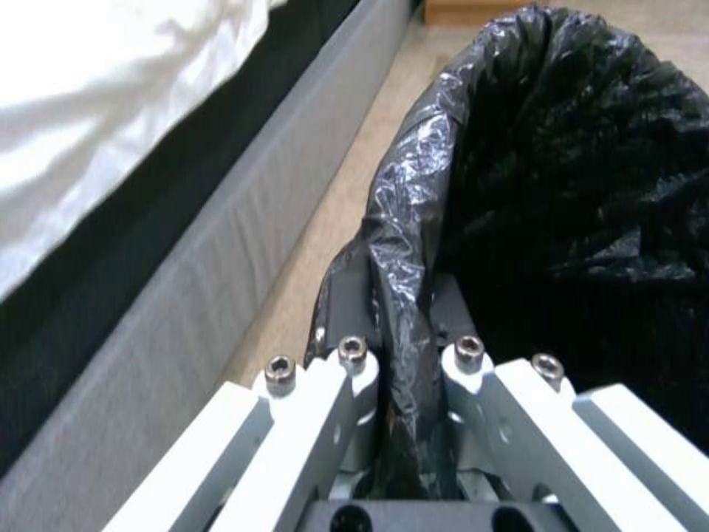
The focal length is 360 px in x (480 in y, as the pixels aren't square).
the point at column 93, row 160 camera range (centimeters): 26.6
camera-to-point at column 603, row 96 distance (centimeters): 15.6
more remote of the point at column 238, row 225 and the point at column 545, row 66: point at column 238, row 225
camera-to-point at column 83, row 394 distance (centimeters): 32.5
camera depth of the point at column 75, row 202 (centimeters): 26.3
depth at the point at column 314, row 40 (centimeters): 69.7
